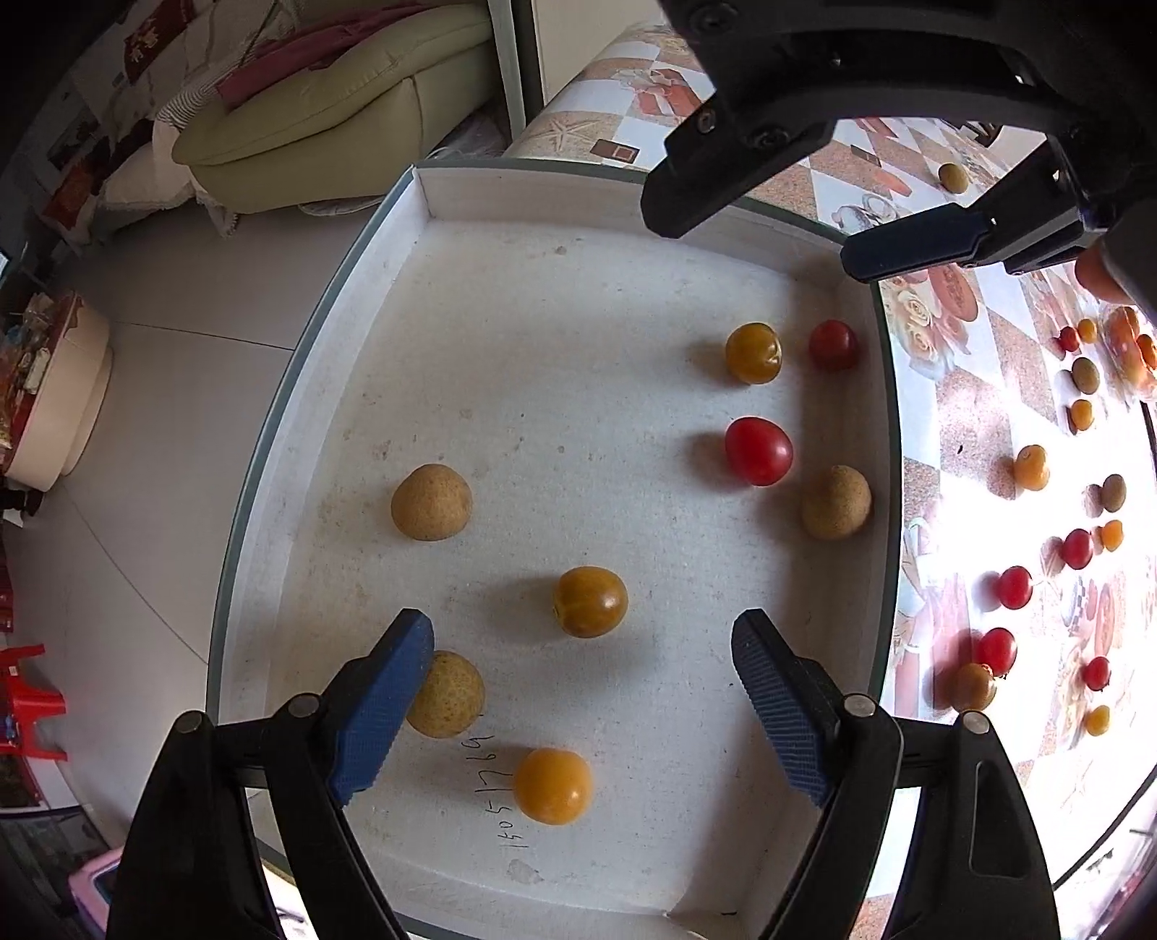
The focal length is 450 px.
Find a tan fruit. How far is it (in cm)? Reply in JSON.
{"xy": [431, 502], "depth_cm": 12.7}
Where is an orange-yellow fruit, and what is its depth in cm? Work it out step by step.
Location: (590, 601)
Endpoints: (553, 602), (628, 602)
Size in the image = 628 - 553 = 75 px
True size ≈ 2.2 cm
Depth = focal length × true size / size in the image = 450 × 2.2 / 75 = 13.2 cm
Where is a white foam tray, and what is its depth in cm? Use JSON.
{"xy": [505, 310], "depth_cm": 17.0}
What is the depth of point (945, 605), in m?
0.139
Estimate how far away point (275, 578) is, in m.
0.139
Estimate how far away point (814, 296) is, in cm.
17.4
